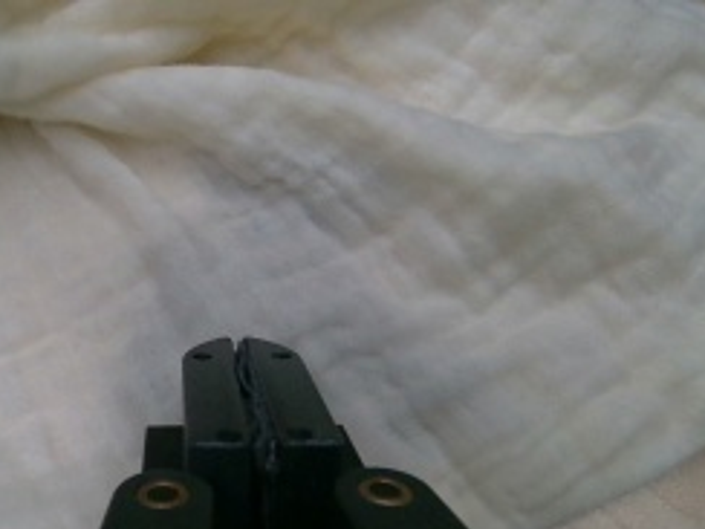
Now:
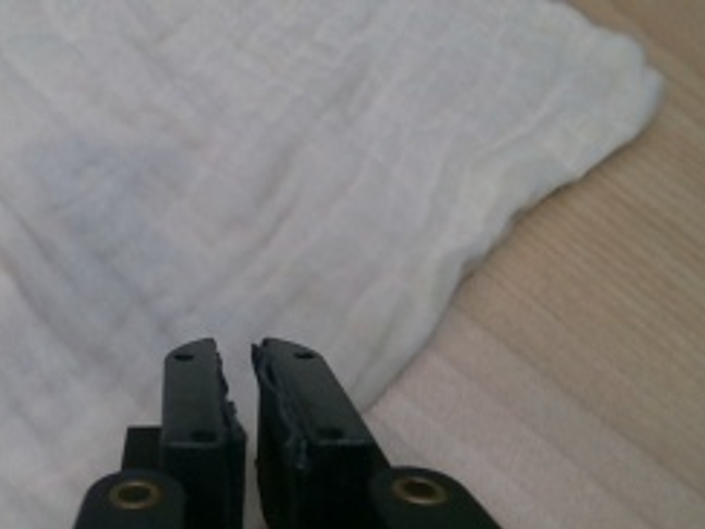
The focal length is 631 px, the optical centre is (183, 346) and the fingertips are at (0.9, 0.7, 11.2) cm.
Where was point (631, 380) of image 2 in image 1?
out of view
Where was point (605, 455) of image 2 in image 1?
out of view
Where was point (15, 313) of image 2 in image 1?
[155, 328]
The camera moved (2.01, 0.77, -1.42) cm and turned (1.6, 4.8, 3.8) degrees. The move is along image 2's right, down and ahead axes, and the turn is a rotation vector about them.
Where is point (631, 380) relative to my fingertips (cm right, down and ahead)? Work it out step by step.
Match in image 1: out of view, so can't triangulate
Depth ≈ 12.5 cm
Right of the camera = (x − centre x) × depth ÷ focal length = (631 − 183) × 12.5 ÷ 631 = 8.9 cm
Down from the camera = (y − centre y) × depth ÷ focal length = (380 − 346) × 12.5 ÷ 631 = 0.7 cm
Offset = (right, down, depth) − fingertips = (8.9, 0.7, 12.5) − (0.9, 0.7, 11.2) = (8.0, 0.0, 1.3) cm
Is that point where the fingertips would close? no
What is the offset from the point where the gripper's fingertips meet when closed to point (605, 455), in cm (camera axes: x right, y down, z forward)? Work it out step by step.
Match in image 1: out of view, so can't triangulate
Depth ≈ 12.0 cm
Right of the camera = (x − centre x) × depth ÷ focal length = (605 − 183) × 12.0 ÷ 631 = 8.0 cm
Down from the camera = (y − centre y) × depth ÷ focal length = (455 − 346) × 12.0 ÷ 631 = 2.1 cm
Offset = (right, down, depth) − fingertips = (8.0, 2.1, 12.0) − (0.9, 0.7, 11.2) = (7.1, 1.4, 0.8) cm
Is that point where the fingertips would close? no
